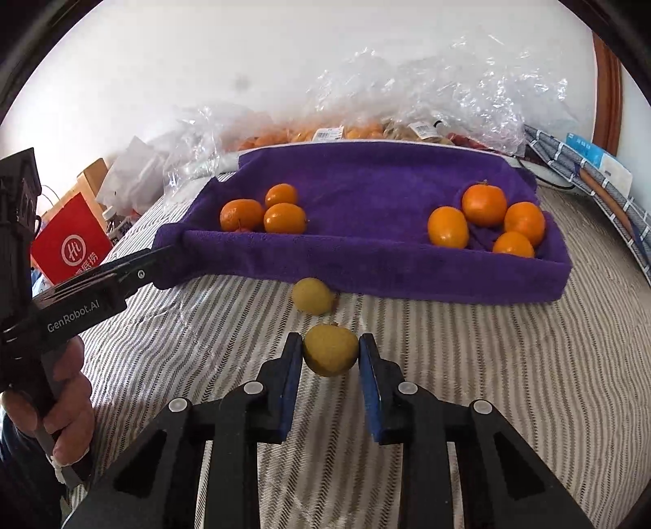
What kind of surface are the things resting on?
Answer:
They are on a striped, light-coloured cloth.
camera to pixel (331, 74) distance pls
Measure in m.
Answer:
0.347
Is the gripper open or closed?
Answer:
The gripper is open.
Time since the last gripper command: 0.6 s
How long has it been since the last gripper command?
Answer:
0.6 s
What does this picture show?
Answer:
A gripper reaches toward two small round brownish-yellow fruits in front of a purple cloth-lined tray holding small orange fruits, with plastic bags of produce behind it.
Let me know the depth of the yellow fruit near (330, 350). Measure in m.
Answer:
0.107
